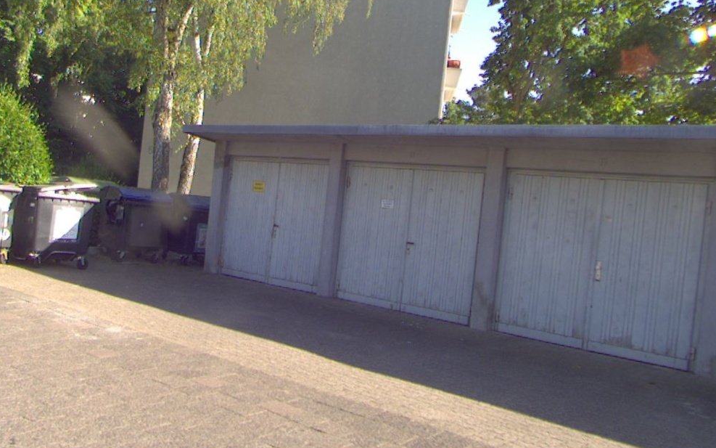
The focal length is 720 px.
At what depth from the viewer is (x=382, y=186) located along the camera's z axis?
11.9 metres

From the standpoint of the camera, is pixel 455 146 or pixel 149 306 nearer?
pixel 149 306

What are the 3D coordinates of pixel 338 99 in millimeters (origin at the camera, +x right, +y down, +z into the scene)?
(-759, -4242, 25585)

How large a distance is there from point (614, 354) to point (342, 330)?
3478mm

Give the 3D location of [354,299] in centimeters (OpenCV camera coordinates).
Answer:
(-9, 121, 1207)

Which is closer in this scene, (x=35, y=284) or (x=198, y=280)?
(x=35, y=284)

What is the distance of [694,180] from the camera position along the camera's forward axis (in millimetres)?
9339

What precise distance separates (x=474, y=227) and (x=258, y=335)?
4.17m

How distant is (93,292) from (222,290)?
2531 mm

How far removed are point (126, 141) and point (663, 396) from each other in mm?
46582

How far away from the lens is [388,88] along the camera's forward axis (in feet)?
83.6

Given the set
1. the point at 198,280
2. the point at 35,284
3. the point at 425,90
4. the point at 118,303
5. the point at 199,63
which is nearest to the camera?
the point at 118,303

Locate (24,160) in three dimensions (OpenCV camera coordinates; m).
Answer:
(-5.72, -1.06, 11.62)

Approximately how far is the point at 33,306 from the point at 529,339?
662 centimetres

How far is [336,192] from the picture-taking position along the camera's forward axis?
1220cm

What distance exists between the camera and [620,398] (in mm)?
7540

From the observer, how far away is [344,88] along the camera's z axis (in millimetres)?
25561

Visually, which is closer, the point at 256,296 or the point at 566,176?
the point at 566,176

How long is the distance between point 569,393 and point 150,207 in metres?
9.12

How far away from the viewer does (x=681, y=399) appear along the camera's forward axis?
7779 mm

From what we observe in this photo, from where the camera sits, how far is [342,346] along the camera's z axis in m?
8.24

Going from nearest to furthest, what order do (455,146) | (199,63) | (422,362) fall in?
(422,362) → (455,146) → (199,63)

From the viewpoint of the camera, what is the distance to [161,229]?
14.2 metres
